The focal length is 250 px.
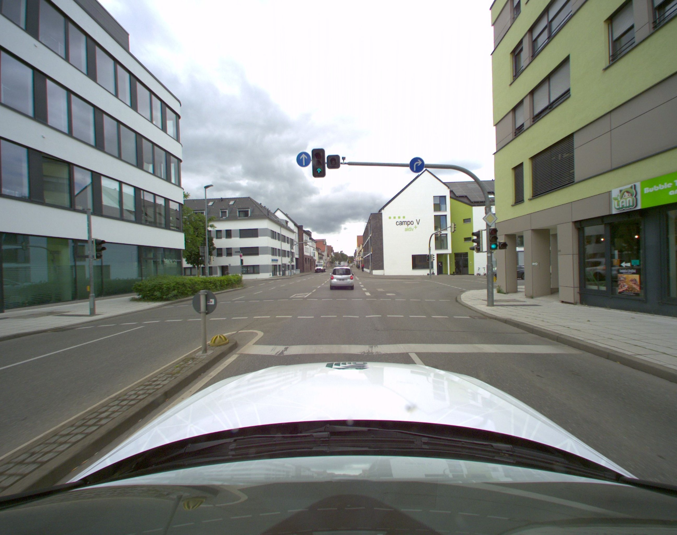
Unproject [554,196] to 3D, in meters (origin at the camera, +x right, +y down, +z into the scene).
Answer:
(8.76, -2.86, 10.51)

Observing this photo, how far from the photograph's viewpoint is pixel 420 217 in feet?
128

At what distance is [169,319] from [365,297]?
8285mm

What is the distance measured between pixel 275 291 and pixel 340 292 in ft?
15.6

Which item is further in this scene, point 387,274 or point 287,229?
point 287,229

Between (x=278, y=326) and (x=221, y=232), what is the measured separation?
1430 inches

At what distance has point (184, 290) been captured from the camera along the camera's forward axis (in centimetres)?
1509

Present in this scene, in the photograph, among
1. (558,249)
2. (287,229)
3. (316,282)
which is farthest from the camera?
(287,229)

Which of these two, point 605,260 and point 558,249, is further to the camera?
point 558,249

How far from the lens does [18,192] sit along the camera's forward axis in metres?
12.6

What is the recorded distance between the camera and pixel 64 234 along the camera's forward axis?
12.3m

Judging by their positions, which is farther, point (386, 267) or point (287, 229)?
point (287, 229)

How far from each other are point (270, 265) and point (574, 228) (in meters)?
36.2

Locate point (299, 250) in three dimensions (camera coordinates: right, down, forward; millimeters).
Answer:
(-10590, -3771, 61512)

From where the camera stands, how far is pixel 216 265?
38853 mm

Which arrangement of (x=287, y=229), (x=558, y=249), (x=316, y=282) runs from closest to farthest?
1. (x=558, y=249)
2. (x=316, y=282)
3. (x=287, y=229)

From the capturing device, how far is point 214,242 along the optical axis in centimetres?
3878

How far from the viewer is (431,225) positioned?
3888 cm

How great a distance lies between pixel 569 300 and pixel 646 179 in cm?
468

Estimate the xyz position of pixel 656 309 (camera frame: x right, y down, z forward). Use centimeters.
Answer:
(904, 124, 732)

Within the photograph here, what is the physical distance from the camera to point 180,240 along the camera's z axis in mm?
20685

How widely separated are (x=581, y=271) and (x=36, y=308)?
893 inches

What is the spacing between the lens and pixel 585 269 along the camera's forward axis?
1004 cm
